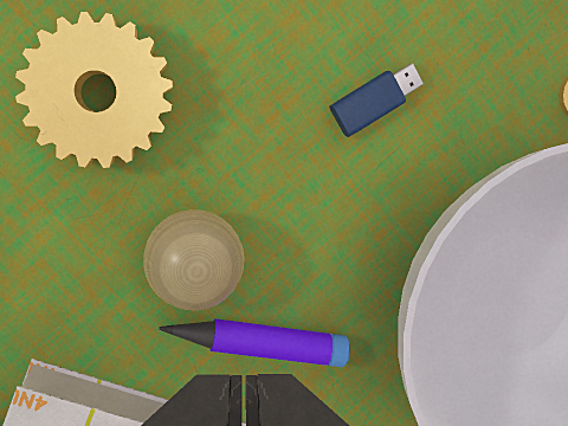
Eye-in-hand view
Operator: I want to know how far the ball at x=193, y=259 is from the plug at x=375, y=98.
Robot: Roughly 0.111 metres
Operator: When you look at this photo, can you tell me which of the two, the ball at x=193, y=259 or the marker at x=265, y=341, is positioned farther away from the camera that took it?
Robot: The marker
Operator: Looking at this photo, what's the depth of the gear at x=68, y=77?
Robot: Roughly 0.242 metres
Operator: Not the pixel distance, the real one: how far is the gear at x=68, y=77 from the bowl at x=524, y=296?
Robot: Roughly 0.239 metres
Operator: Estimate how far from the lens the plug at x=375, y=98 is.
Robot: Roughly 0.282 metres
